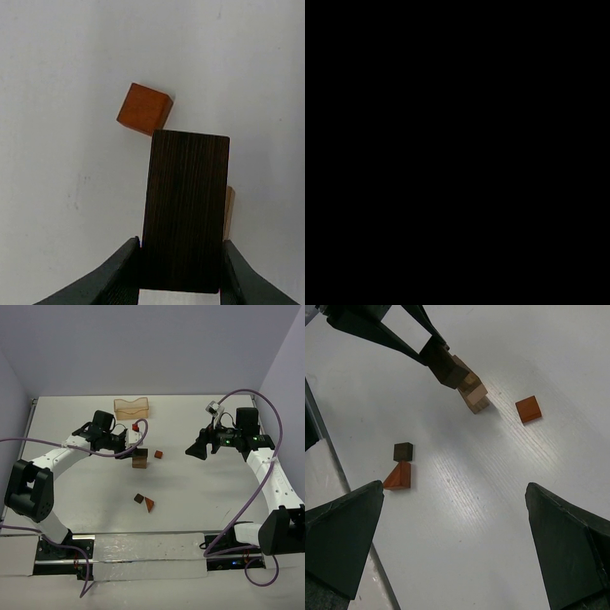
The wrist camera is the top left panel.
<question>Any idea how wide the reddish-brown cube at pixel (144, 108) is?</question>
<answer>To fit around the reddish-brown cube at pixel (144, 108), the fingers should spread 3.2 cm.</answer>
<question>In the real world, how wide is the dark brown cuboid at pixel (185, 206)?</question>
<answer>The dark brown cuboid at pixel (185, 206) measures 2.9 cm across.</answer>
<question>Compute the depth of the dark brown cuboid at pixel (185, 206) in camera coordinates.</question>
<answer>Seen from the camera, the dark brown cuboid at pixel (185, 206) lies at a depth of 14.1 cm.</answer>
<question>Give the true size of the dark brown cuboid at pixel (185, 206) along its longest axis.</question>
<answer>The longest visible dimension of the dark brown cuboid at pixel (185, 206) is 5.8 cm.</answer>
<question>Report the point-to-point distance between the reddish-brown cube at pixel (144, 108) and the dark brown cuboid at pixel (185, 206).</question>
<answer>Going straight from the reddish-brown cube at pixel (144, 108) to the dark brown cuboid at pixel (185, 206) covers 14.5 cm.</answer>
